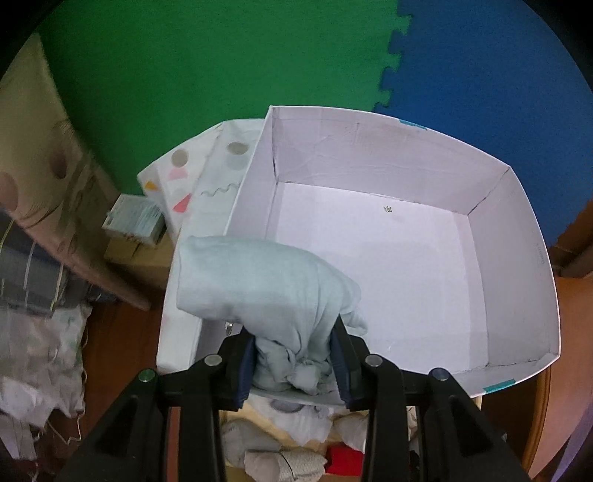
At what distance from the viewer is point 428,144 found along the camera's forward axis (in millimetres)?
187

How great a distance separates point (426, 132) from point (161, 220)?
612mm

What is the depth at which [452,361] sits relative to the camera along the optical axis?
172mm

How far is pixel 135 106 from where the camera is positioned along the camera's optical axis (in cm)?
30.4

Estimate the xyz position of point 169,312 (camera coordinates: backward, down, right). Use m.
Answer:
(-0.218, 0.063, -0.135)

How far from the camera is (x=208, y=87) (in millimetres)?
297

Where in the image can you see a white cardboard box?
(519,259)

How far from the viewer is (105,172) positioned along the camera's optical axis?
43.8 cm

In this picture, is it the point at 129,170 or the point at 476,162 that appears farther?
the point at 129,170

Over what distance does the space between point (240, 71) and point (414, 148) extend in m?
0.29

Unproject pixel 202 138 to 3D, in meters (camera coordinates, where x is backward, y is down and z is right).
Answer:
(-0.338, -0.203, -0.159)

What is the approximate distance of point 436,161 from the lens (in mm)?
201

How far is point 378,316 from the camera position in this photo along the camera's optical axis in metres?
0.20

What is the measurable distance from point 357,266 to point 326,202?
0.272 feet

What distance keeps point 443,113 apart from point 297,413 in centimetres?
51.6

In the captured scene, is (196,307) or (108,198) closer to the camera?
(196,307)

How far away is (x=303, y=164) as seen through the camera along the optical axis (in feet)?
0.78

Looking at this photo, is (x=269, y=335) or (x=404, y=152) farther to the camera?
(x=404, y=152)
